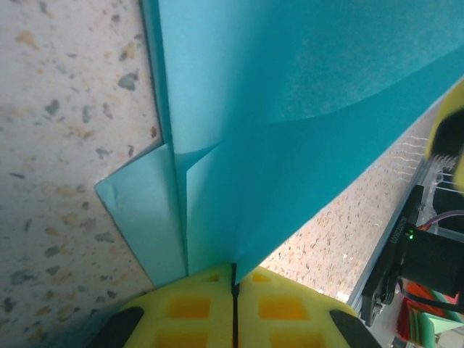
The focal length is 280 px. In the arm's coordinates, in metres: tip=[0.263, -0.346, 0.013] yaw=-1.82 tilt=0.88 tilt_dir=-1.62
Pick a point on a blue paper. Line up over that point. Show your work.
Blue paper: pixel (283, 96)
Spot straight below the gripper: (227, 272)
Offset right in the image: about 0.013 m
Offset up in the image: about 0.057 m
Image right, in the arm's axes = (cos(yaw), sin(yaw)) = (cos(-1.82), sin(-1.82)) = (-0.247, -0.969)
Image up, in the arm's axes = (-sin(yaw), cos(yaw)) = (0.969, -0.247)
Move = offset right * image right + offset up * image up = 0.013 * (-0.247, -0.969) + 0.057 * (0.969, -0.247) = (0.052, -0.027) m
Goal = tip + move = (0.263, -0.346) + (0.052, -0.027) = (0.315, -0.373) m
Distance to move = sqrt(0.052^2 + (-0.027)^2) = 0.059 m
Lined up before moving (within 0.02 m)? 0.059 >= 0.02, so no
